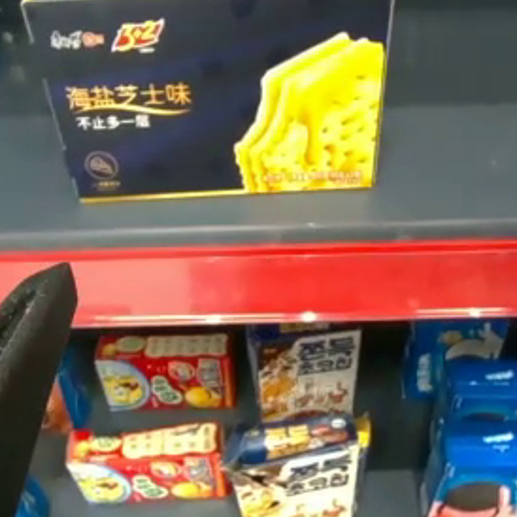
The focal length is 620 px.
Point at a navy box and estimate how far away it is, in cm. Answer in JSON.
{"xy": [214, 72], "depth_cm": 27.9}
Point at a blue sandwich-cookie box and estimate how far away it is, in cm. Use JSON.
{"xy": [489, 468], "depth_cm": 54.5}
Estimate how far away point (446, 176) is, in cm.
33.4
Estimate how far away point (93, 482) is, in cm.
59.4
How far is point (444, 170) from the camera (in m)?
0.339
